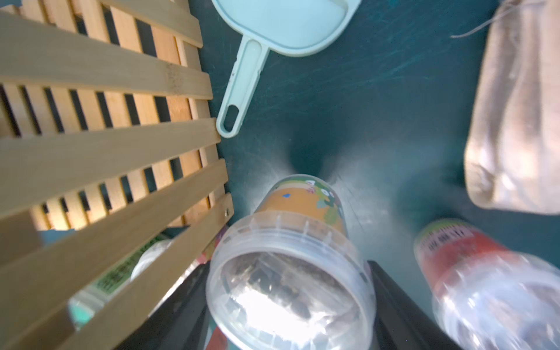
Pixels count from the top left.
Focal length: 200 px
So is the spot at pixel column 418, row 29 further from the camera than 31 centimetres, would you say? no
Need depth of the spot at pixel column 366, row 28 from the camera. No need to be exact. around 15 centimetres
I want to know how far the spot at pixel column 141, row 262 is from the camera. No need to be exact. around 16 centimetres
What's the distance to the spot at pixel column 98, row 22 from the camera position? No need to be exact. around 17 centimetres
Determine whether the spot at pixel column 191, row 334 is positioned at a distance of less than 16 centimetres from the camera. yes
